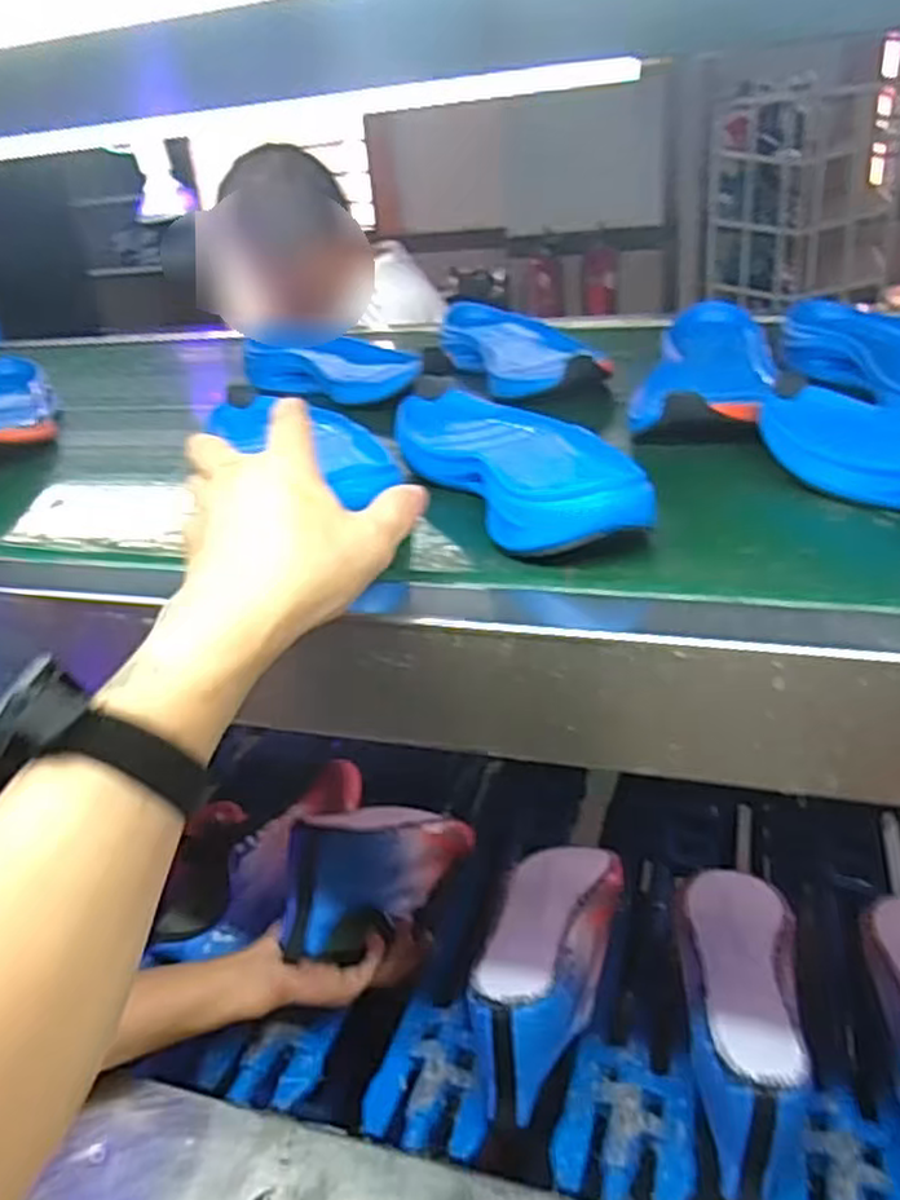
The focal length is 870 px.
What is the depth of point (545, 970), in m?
0.653
